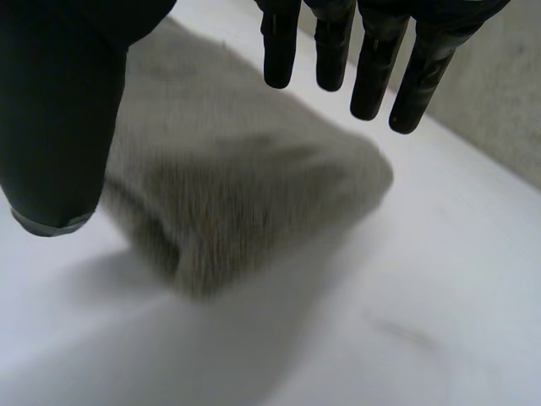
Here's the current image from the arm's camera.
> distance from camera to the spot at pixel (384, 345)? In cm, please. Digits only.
16.3
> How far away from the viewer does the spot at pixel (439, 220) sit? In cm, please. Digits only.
29.0
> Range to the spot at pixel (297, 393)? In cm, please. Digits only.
12.9
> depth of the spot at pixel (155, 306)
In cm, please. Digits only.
13.1
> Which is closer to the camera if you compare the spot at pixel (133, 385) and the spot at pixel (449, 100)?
spot at pixel (133, 385)
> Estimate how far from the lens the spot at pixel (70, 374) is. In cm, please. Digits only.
10.4
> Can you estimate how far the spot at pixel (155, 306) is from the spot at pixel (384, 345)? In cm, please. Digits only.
11.1
